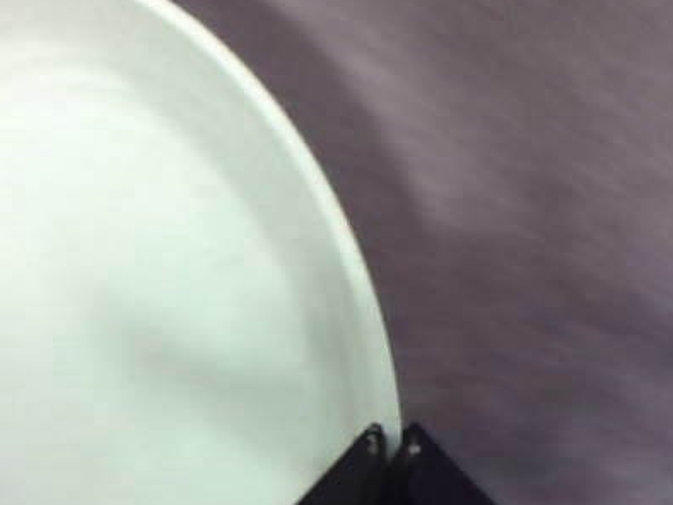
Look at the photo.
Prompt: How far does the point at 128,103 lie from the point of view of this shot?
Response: Estimated at 0.182 meters.

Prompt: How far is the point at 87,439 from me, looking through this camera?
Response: I'd estimate 0.192 meters.

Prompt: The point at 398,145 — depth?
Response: Depth: 0.190 meters.

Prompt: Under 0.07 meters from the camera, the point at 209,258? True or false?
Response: false

